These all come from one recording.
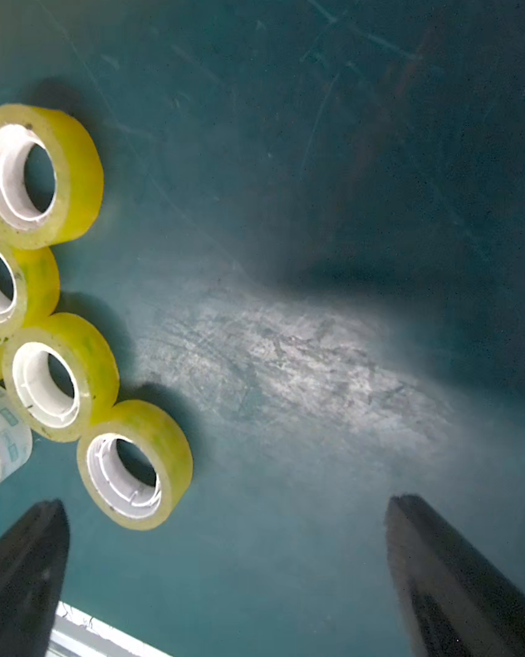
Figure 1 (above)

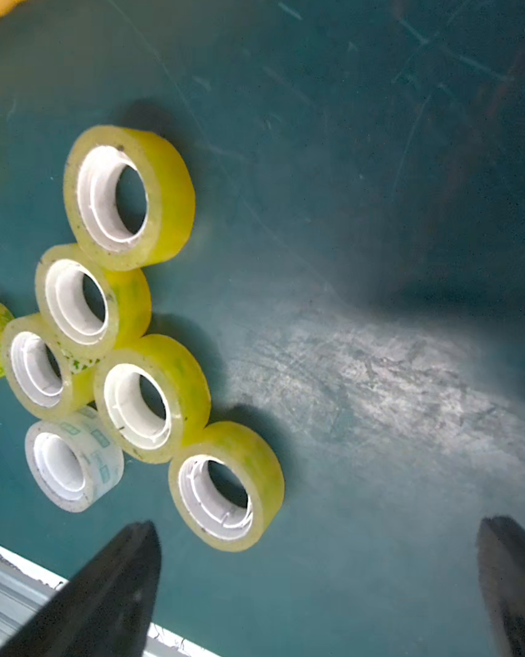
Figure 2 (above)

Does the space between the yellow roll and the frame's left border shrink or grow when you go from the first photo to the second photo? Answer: grow
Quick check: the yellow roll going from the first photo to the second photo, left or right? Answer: right
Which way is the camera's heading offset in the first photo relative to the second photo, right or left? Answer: right
